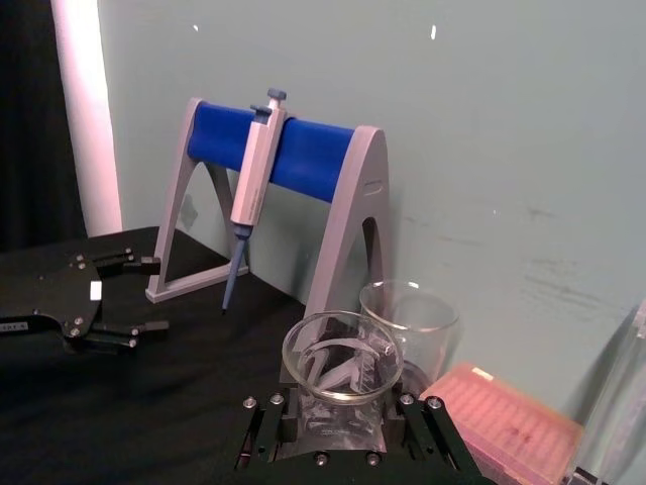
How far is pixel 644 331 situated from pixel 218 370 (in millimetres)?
381

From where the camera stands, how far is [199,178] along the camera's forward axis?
74.1cm

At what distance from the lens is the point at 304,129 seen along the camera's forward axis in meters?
0.389

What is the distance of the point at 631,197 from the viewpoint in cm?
29.6

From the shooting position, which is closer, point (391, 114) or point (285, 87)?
point (391, 114)

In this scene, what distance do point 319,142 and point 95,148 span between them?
0.801m

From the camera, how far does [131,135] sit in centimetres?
89.8

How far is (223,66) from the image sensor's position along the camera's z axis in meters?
0.607

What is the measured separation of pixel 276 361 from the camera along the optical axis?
0.465m

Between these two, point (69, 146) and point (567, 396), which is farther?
point (69, 146)

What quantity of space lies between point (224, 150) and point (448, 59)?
0.859 feet

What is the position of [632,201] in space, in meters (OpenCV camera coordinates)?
(0.235, -0.031, 0.296)

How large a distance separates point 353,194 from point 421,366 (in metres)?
0.169

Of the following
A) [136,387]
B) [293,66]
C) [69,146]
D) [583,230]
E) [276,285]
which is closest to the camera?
[583,230]

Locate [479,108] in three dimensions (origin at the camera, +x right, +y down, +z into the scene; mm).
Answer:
(145, -121, 358)

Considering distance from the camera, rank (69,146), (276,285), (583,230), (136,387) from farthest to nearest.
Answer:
1. (69,146)
2. (276,285)
3. (136,387)
4. (583,230)

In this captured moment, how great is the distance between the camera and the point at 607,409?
336 mm

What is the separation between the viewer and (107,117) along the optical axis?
945 millimetres

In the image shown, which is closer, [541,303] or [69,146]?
[541,303]

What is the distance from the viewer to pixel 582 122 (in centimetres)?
30.7

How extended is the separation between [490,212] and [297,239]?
11.11 inches

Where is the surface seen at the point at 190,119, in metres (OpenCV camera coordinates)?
(-0.167, -0.158, 0.508)

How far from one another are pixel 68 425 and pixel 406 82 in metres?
0.457
